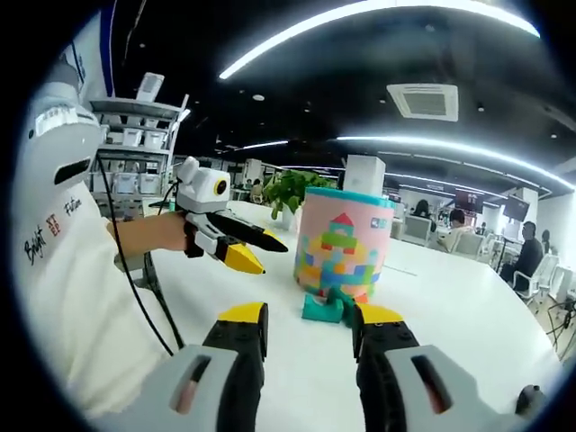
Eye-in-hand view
Work out how far the surface at (447, 180) is from the camera's viewpoint. Use meters. Number only.
Answer: 4.42
Find the distance between the surface at (414, 166) and the surface at (412, 174). Use meters. Number only.
Answer: 0.30
Between the surface at (412, 174) and the surface at (370, 98), what's closest to the camera?
Answer: surface at (370, 98)
How much further from the camera does the surface at (442, 166) appear to be than the surface at (229, 75) in meters? Number only.
Answer: 2.37
